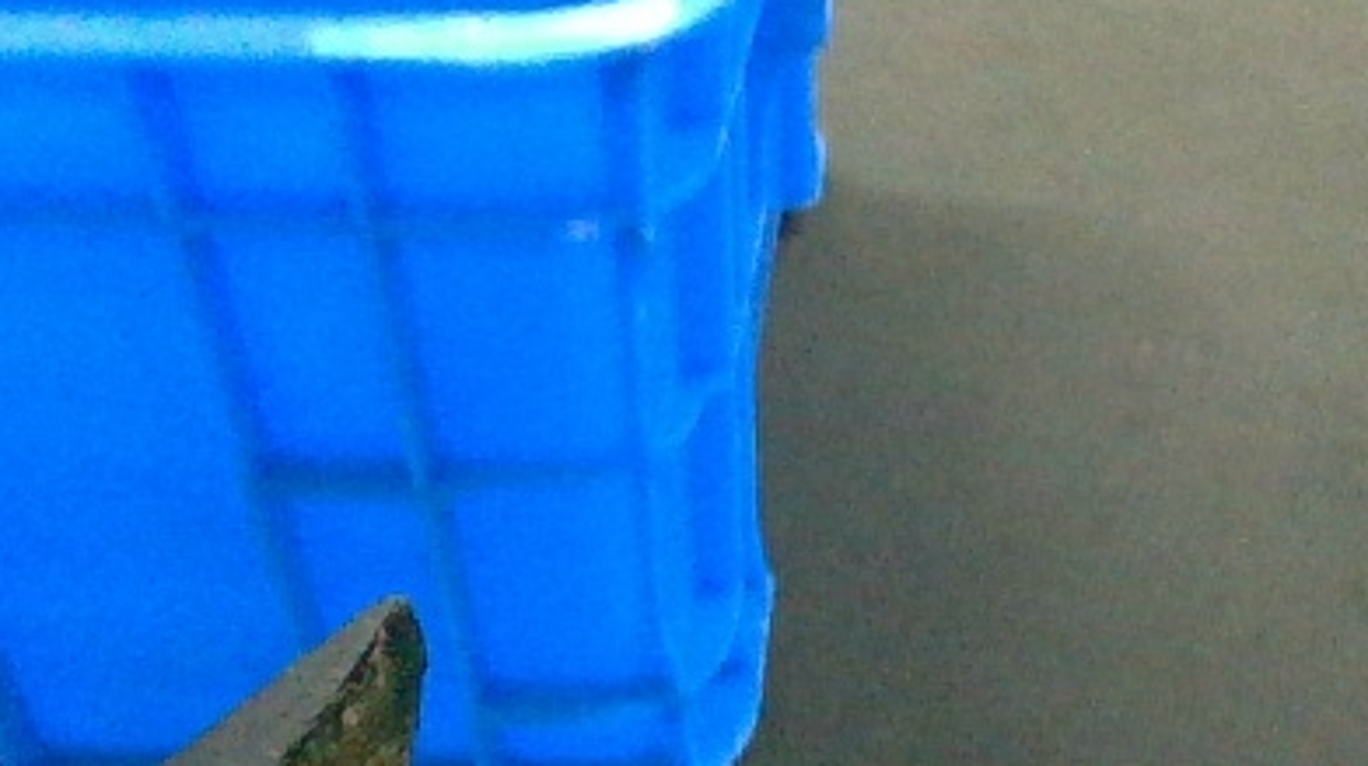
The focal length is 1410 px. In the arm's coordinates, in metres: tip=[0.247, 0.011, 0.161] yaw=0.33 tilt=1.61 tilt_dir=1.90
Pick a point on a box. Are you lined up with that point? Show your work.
Box: at (243, 232)
Where the gripper would land if lowered straight down: below the picture
Gap right in the picture ≈ -0.101 m
Gap up in the picture ≈ 0.109 m
Picture right, in the arm's axes = (cos(yaw), sin(yaw)) = (cos(0.33), sin(0.33)) = (0.946, 0.324)
Picture up, in the arm's axes = (-sin(yaw), cos(yaw)) = (-0.324, 0.946)
Move = gap right × picture right + gap up × picture up = -0.101 × (0.946, 0.324) + 0.109 × (-0.324, 0.946) = (-0.131, 0.070) m
Target = tip + move = (0.247, 0.011) + (-0.131, 0.070) = (0.116, 0.081) m
Distance to move = √((-0.131)² + 0.070²) = 0.149 m
Lined up (within 0.02 m)? 0.149 ≥ 0.02, so no
